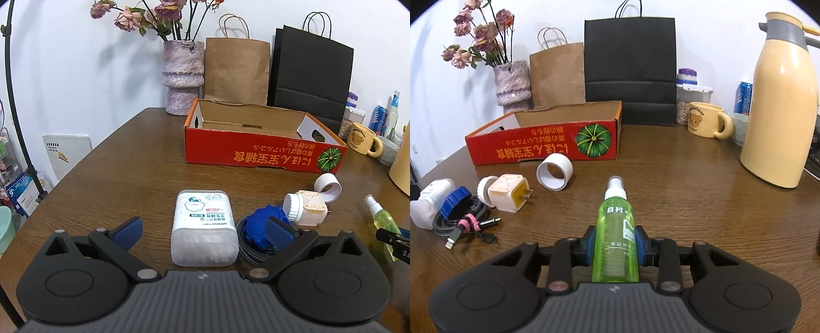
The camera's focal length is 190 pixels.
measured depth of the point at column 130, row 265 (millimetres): 63
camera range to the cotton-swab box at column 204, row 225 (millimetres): 180
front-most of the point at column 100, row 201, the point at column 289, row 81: point at column 100, row 201
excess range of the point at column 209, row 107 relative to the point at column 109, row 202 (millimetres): 256
